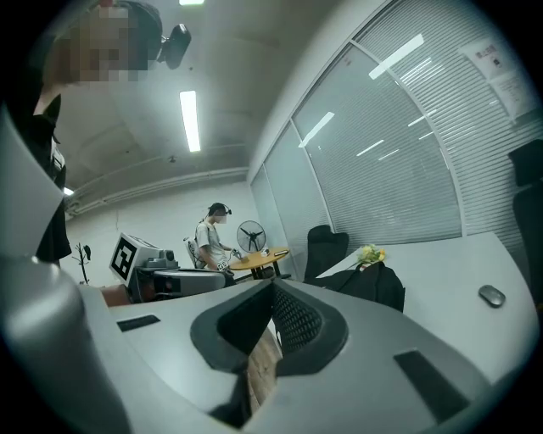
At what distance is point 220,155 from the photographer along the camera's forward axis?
2897 millimetres

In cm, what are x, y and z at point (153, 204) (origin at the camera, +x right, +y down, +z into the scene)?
(-300.8, -27.8, 255.5)

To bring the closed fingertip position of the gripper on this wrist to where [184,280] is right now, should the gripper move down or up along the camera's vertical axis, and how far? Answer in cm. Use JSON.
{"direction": "down", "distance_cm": 2.4}

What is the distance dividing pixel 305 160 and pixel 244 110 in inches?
67.77

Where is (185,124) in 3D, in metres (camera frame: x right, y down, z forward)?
(-1.241, -1.314, 1.397)

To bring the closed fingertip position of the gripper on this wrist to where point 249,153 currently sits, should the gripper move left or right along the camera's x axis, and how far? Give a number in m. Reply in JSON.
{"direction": "left", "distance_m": 0.523}

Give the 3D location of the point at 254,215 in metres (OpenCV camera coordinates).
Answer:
(-0.449, 0.002, 3.351)

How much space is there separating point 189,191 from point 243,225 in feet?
5.510

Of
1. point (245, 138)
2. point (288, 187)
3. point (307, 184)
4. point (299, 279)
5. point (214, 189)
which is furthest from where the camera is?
point (214, 189)

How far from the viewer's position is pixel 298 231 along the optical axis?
6.298ft

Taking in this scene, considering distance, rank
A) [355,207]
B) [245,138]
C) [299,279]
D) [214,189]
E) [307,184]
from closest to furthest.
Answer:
[355,207], [307,184], [299,279], [245,138], [214,189]

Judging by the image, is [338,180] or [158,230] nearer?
[338,180]

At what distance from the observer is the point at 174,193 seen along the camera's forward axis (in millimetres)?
2800

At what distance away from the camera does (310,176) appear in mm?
1430

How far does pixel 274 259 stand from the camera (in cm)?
159.4

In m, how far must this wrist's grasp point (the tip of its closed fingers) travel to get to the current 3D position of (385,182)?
1.072

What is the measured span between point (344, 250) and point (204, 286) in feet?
3.836

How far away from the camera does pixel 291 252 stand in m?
2.241

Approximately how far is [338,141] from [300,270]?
1.977m

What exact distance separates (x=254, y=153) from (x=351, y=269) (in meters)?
2.718

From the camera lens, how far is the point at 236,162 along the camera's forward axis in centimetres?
315.8

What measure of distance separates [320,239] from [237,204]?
2521mm

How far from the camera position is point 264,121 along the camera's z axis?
196.2 centimetres

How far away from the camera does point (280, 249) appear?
2018 millimetres

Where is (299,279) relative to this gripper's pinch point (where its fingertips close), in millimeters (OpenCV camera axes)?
(508, 1128, 2099)

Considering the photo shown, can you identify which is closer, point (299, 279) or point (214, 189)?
point (299, 279)

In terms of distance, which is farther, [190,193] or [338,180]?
[190,193]
